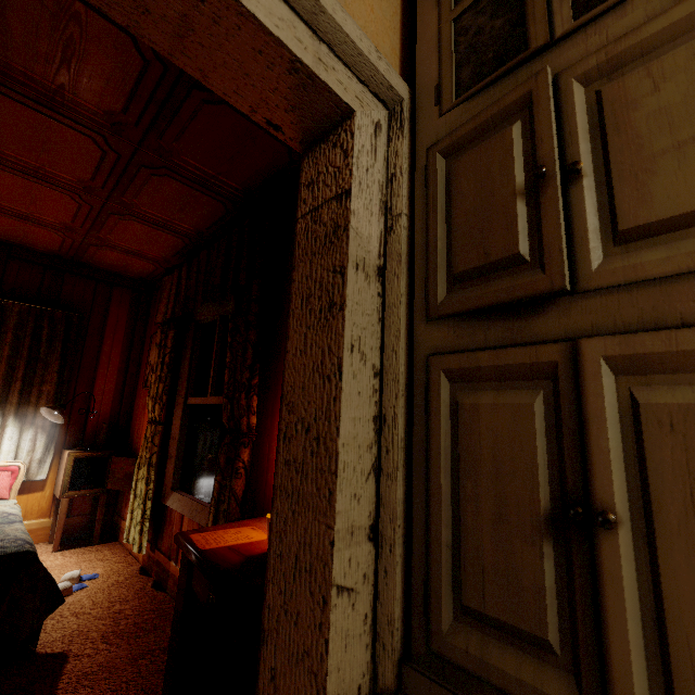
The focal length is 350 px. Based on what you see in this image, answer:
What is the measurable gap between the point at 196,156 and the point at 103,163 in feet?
2.17

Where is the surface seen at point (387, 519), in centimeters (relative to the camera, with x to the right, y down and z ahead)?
(9, 39, 78)

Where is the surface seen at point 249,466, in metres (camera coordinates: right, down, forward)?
(-0.55, 0.67, 1.95)

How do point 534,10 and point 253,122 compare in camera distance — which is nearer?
point 534,10

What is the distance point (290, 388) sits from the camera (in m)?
0.88

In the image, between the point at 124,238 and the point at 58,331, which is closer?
the point at 124,238

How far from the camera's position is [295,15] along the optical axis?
2.54 ft

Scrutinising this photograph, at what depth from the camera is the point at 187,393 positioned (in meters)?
3.05

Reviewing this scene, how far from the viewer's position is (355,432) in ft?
2.51

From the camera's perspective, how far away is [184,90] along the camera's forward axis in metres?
1.75

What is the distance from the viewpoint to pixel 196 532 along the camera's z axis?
5.04 feet

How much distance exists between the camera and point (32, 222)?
10.1 ft

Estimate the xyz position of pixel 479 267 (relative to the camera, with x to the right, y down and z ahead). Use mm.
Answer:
(282, -170, 742)

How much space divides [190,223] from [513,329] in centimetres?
301

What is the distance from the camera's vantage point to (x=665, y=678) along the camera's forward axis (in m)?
0.46

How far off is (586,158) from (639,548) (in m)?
0.67

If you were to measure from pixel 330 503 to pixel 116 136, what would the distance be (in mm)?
2466

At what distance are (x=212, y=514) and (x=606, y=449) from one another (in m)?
2.07

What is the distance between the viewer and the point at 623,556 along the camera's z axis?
505mm

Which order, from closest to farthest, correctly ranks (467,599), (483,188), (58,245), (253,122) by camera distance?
(467,599) → (483,188) → (253,122) → (58,245)

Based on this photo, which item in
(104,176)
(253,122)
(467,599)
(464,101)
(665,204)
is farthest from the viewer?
(104,176)

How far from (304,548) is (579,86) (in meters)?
1.09

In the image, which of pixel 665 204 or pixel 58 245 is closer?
pixel 665 204
